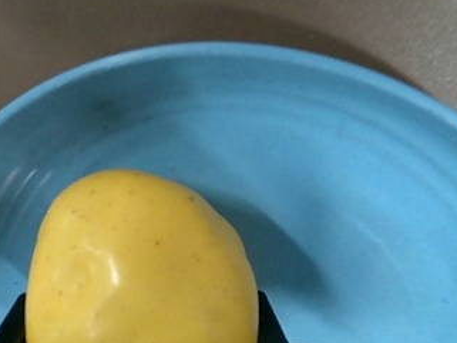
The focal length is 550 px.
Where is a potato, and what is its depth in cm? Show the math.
Position in the image: (141, 312)
Edges: (26, 315), (258, 315)
Size in the image = 258 − 26 = 232 px
True size ≈ 5.2 cm
Depth = focal length × true size ÷ size in the image = 550 × 5.2 ÷ 232 = 12.3 cm
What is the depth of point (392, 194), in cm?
13.9
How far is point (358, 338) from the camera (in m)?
0.153
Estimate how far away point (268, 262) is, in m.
0.153
